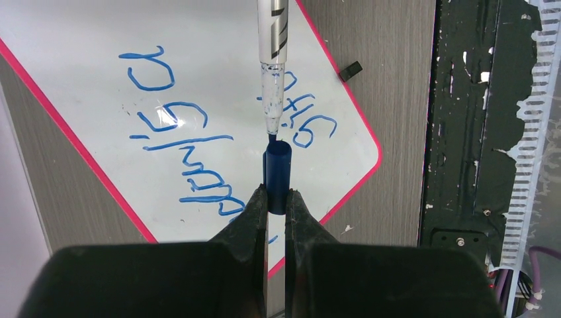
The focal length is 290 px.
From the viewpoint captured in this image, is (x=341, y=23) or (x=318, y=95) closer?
(x=318, y=95)

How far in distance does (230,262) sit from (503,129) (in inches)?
16.64

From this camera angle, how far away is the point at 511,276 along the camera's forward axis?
0.399 m

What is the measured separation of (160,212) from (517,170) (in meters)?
0.422

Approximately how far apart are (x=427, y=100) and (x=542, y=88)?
0.124m

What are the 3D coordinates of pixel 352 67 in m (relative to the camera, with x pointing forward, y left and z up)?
(0.343, -0.087, 0.112)

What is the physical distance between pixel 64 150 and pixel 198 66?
0.408 metres

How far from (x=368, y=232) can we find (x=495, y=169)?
0.186 m

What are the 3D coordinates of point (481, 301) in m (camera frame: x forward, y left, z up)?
(0.030, -0.021, -0.015)

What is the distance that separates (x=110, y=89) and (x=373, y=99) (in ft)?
0.987

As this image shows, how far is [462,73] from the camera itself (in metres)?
0.347

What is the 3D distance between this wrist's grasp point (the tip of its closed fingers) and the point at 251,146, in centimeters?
14.4

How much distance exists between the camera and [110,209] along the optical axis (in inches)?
20.89

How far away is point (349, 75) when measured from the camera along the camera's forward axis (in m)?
0.343

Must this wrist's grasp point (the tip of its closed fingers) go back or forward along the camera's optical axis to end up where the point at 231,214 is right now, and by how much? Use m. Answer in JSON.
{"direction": "forward", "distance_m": 0.120}

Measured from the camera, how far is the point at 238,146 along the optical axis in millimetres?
281

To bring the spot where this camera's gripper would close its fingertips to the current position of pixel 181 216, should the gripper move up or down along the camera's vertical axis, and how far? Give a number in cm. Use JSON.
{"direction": "down", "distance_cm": 3.1}

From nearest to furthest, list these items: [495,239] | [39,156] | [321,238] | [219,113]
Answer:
[321,238]
[219,113]
[495,239]
[39,156]

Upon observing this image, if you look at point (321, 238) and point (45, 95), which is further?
point (45, 95)

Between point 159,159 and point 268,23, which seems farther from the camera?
point 159,159

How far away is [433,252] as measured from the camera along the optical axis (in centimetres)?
3.4

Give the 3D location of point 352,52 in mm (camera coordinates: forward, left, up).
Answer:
(368, -94, 140)

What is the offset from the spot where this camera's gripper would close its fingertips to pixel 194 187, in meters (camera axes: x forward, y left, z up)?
(0.107, 0.074, -0.006)

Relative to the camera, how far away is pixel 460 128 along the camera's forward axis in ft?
1.194

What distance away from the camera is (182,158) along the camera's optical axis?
25.4 centimetres

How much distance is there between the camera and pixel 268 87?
0.105 metres

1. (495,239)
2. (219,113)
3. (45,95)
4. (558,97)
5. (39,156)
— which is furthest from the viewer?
(39,156)
